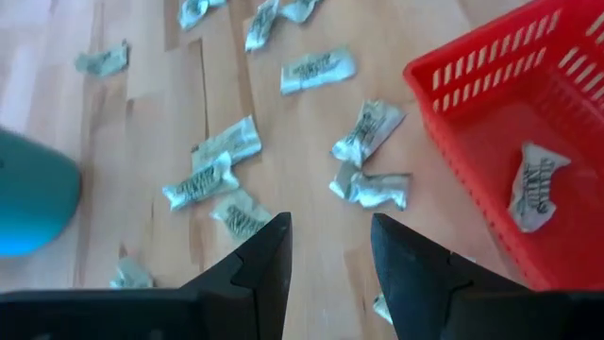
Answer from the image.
How far does the camera sit from point (x=134, y=158)? 27.2 centimeters.
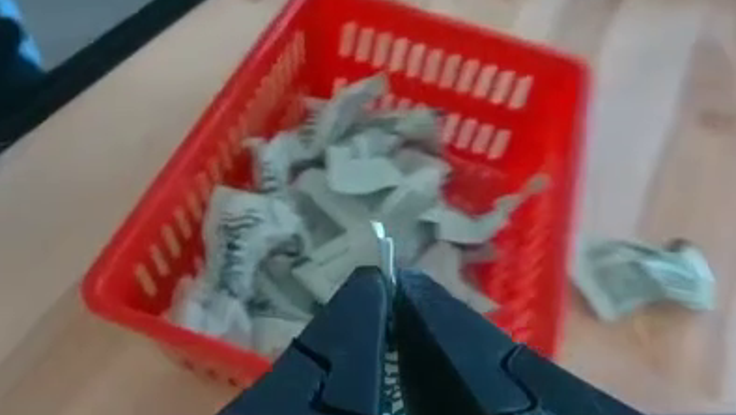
How far does the camera sit from point (x=432, y=322)? 8.4 centimeters.
